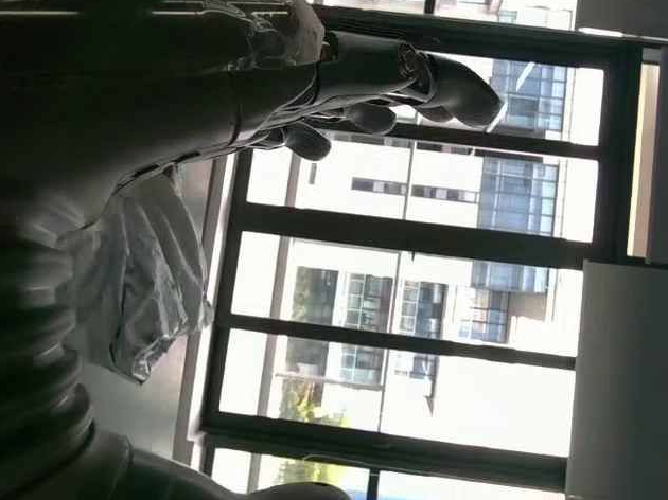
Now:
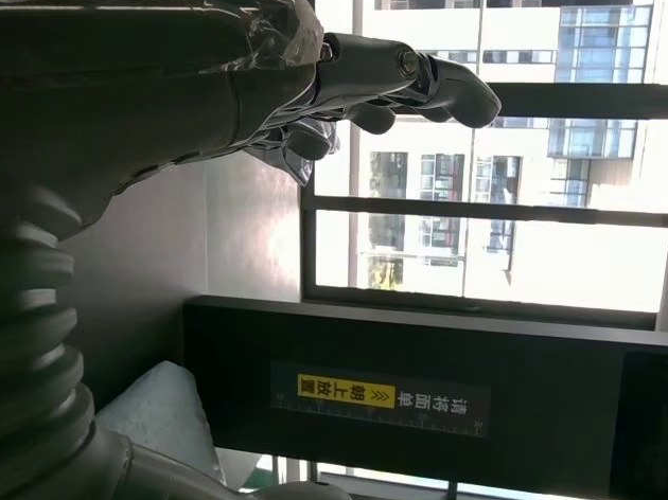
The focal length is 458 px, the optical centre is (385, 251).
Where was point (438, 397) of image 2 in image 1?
out of view
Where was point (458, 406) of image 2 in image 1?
out of view
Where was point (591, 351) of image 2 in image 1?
out of view
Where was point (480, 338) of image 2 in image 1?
out of view
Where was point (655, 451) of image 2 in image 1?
out of view
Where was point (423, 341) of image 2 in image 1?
out of view
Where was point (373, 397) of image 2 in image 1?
out of view
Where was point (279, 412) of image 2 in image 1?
out of view
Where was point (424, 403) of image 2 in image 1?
out of view
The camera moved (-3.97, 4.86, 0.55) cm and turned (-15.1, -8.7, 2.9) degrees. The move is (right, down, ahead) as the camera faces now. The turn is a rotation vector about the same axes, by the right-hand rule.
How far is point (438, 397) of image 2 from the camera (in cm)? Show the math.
Match in image 1: out of view, so can't triangulate
Estimated depth ≈ 37.3 cm
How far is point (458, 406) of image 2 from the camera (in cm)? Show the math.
Match in image 1: out of view, so can't triangulate
Estimated depth ≈ 37.1 cm
